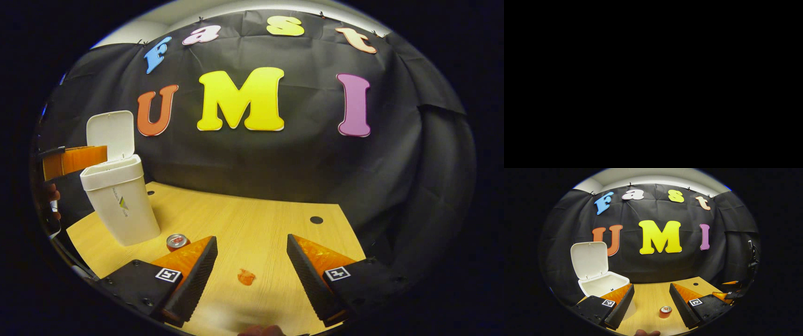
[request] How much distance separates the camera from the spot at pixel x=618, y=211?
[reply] It's 515 millimeters away.
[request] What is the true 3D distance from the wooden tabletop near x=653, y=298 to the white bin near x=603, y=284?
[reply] They're about 361 millimeters apart.
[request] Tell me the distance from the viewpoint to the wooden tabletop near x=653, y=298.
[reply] It's about 454 millimeters away.
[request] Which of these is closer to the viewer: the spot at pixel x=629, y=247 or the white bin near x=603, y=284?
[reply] That would be the white bin near x=603, y=284.
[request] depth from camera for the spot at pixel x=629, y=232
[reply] I'd say 548 millimeters.
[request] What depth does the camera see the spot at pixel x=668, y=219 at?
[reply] About 554 millimeters from the camera.
